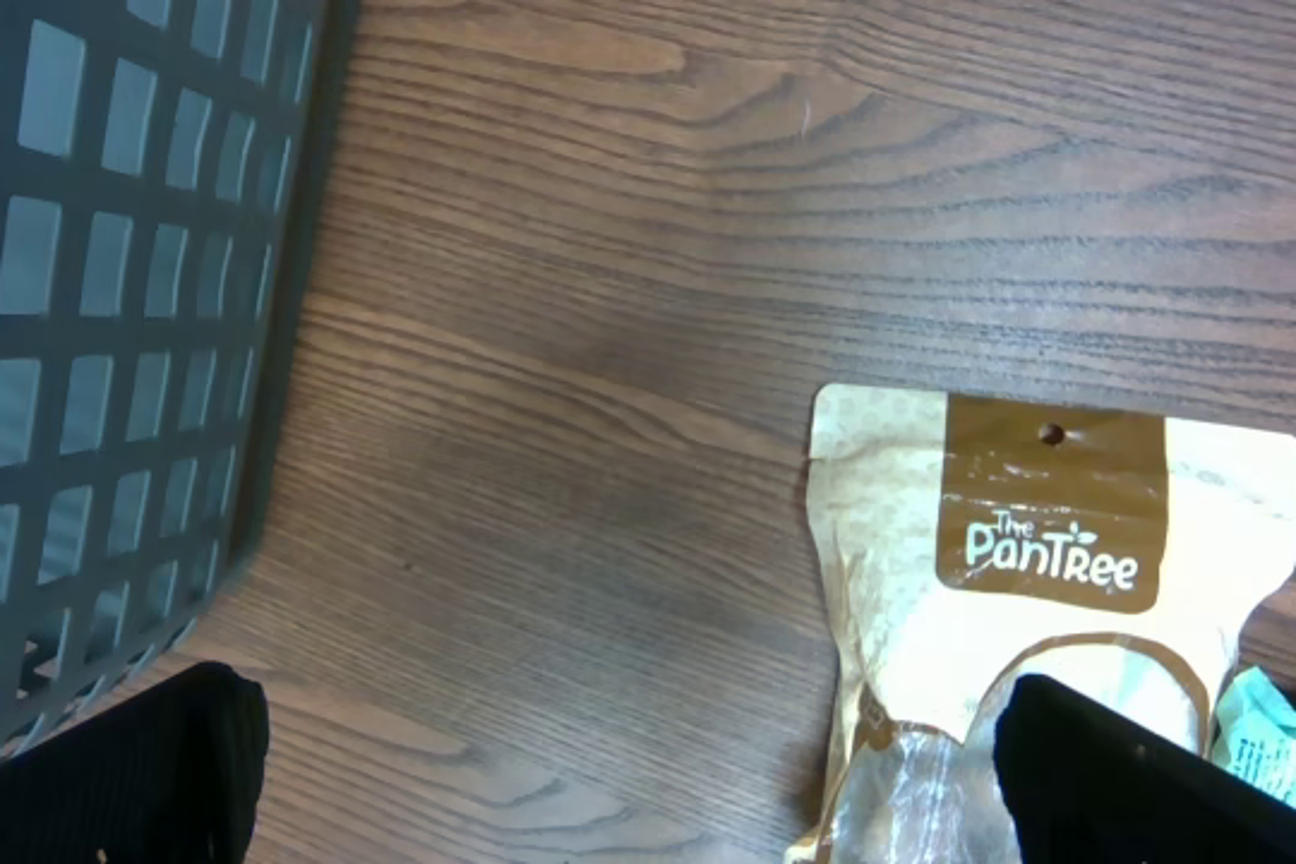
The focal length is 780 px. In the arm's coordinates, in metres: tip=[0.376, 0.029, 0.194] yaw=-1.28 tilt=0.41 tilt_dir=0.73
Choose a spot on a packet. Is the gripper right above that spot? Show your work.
Packet: at (1059, 541)
Going straight down, the gripper lands at: (718, 481)
Error right in the picture ≈ 0.109 m
Error up in the picture ≈ -0.011 m
Picture right, in the arm's axes = (cos(yaw), sin(yaw)) = (cos(-1.28), sin(-1.28)) = (0.287, -0.958)
Picture up, in the arm's axes = (-sin(yaw), cos(yaw)) = (0.958, 0.287)
Move = error right × picture right + error up × picture up = 0.109 × (0.287, -0.958) + (-0.011) × (0.958, 0.287) = (0.021, -0.108) m
New position = tip + move = (0.376, 0.029) + (0.021, -0.108) = (0.397, -0.079) m
Length of the move = √(0.021² + (-0.108)²) = 0.110 m
Lined up (within 0.02 m)? 0.110 ≥ 0.02, so no
